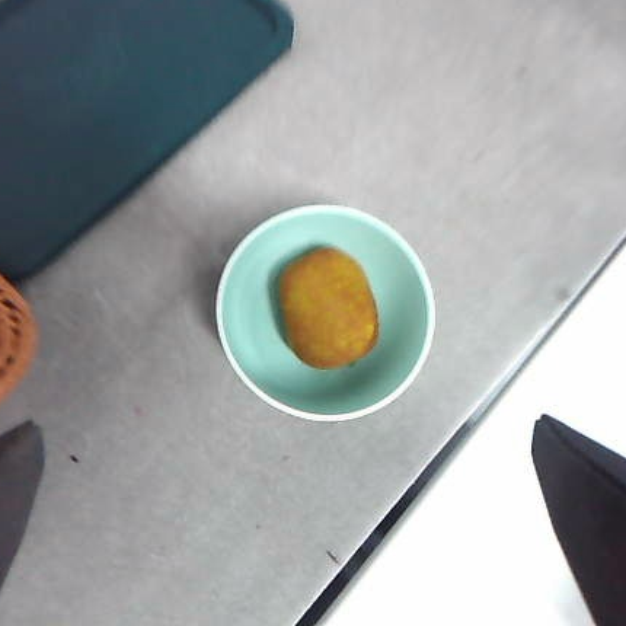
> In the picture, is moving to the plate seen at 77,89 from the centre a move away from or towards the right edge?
away from
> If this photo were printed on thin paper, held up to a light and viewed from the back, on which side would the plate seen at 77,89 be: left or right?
right
